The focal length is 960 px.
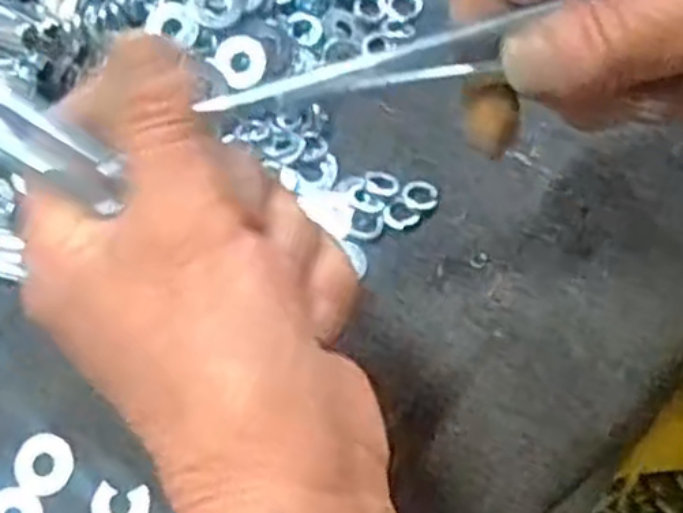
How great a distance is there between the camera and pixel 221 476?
0.657ft

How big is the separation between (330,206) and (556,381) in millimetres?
96

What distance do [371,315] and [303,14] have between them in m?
0.12

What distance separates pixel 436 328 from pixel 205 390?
132 mm

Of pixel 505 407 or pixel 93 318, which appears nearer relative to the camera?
pixel 93 318

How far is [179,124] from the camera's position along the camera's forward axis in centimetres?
22.5

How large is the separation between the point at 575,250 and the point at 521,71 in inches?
3.87

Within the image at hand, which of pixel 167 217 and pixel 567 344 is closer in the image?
pixel 167 217

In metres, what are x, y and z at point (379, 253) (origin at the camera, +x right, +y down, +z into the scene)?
(0.013, -0.001, 0.332)

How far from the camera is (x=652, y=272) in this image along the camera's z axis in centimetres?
32.3

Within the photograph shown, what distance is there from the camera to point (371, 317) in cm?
32.0

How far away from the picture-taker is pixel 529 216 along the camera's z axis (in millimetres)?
333

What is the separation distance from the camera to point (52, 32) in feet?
1.15

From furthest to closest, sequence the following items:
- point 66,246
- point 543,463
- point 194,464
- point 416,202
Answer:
point 416,202 → point 543,463 → point 66,246 → point 194,464

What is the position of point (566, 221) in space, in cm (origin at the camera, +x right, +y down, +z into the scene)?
(7.6, -1.2, 33.1)

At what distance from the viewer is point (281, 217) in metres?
0.24

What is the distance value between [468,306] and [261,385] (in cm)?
13.6

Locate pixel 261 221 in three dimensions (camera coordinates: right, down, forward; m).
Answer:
(-0.020, -0.009, 0.235)

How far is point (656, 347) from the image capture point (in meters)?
0.32

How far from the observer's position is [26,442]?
0.31 m

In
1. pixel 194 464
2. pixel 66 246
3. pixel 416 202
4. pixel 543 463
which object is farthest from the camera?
pixel 416 202

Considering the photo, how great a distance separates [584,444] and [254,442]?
0.14m
